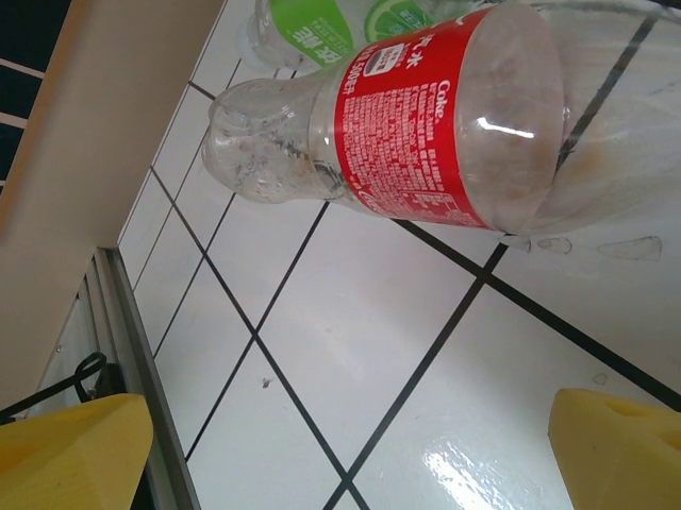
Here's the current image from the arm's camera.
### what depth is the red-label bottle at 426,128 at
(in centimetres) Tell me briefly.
The estimated depth of the red-label bottle at 426,128 from the camera is 10.4 centimetres.

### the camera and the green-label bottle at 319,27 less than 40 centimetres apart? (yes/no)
yes

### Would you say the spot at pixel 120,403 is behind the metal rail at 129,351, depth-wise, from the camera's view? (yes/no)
no

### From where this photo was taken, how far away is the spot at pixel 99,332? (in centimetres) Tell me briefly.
The camera sees the spot at pixel 99,332 at a depth of 45.1 centimetres.

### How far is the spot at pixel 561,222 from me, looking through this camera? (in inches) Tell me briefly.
From the viewpoint of this photo, the spot at pixel 561,222 is 5.2 inches away.

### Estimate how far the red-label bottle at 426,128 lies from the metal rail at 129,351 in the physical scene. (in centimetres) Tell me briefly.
From the metal rail at 129,351 to the red-label bottle at 426,128 it is 36.1 centimetres.

